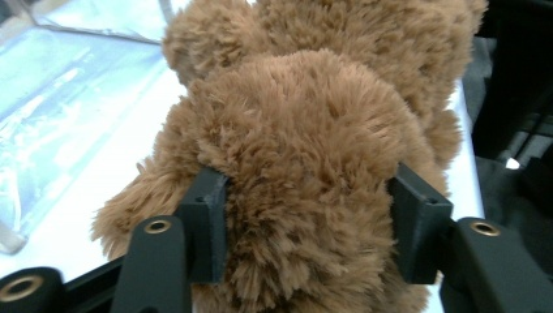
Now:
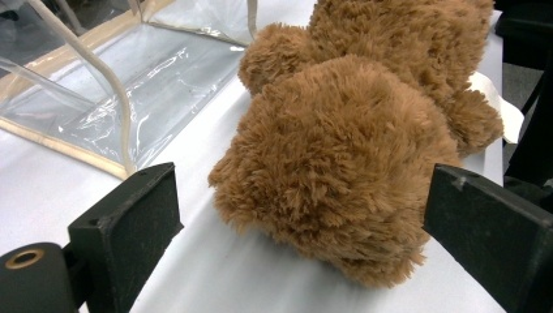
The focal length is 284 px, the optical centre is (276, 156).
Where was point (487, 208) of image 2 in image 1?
on the gripper
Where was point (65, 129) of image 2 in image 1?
out of view
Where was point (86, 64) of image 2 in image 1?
out of view
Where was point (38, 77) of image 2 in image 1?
out of view
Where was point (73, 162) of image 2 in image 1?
out of view
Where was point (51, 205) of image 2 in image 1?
out of view
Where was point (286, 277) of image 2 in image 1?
out of view
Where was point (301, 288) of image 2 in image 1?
out of view
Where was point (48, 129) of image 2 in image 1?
out of view
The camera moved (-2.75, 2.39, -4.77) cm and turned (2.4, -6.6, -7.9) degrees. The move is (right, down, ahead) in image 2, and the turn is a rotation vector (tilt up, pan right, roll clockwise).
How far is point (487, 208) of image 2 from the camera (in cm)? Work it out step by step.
In image 1: it moves with the camera, so can't triangulate
Depth by eye ≈ 5.8 cm
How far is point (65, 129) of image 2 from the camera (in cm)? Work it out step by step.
In image 1: out of view, so can't triangulate
Depth by eye ≈ 29.3 cm
